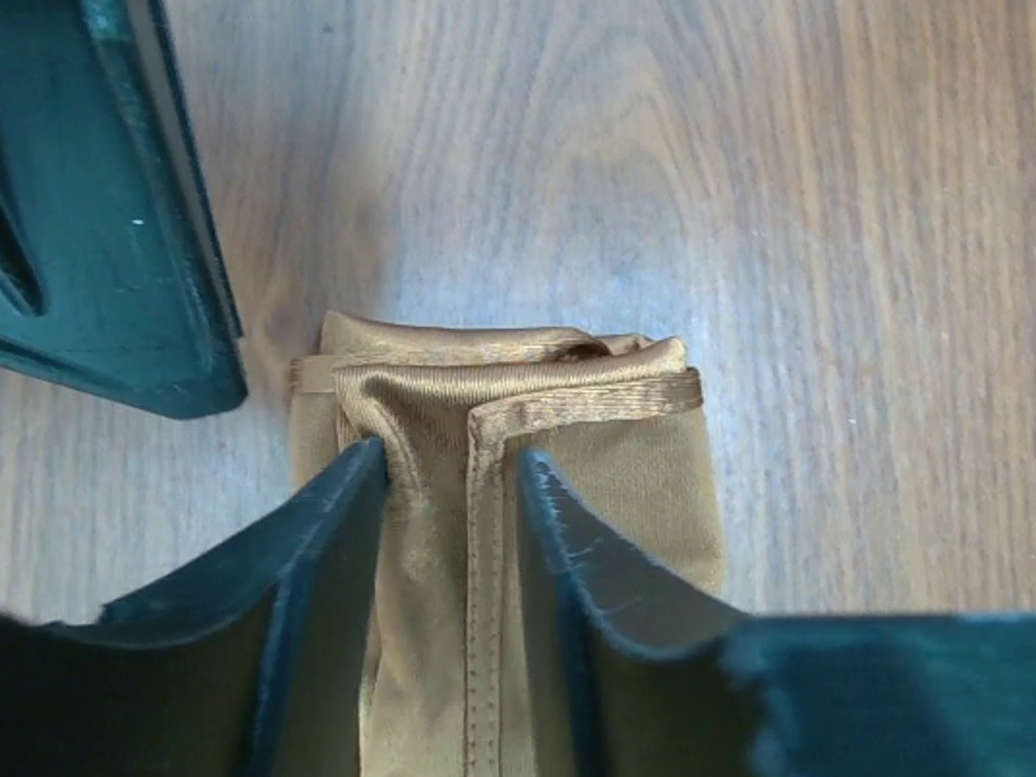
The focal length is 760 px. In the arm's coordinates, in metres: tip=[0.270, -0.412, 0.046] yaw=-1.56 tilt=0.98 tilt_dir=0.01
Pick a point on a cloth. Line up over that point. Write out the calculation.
Cloth: pixel (453, 401)
Spot straight below the gripper: (451, 462)
Error right in the picture ≈ 0.000 m
Error up in the picture ≈ 0.013 m
Picture right, in the arm's axes = (cos(yaw), sin(yaw)) = (cos(-1.56), sin(-1.56)) = (0.011, -1.000)
Picture up, in the arm's axes = (-sin(yaw), cos(yaw)) = (1.000, 0.011)
Move = error right * picture right + error up * picture up = 0.000 * (0.011, -1.000) + 0.013 * (1.000, 0.011) = (0.013, 0.000) m
Goal = tip + move = (0.270, -0.412) + (0.013, 0.000) = (0.283, -0.412) m
Length of the move = sqrt(0.013^2 + 0.000^2) = 0.013 m
Lined up before the move (within 0.02 m)? 0.013 < 0.02, so yes
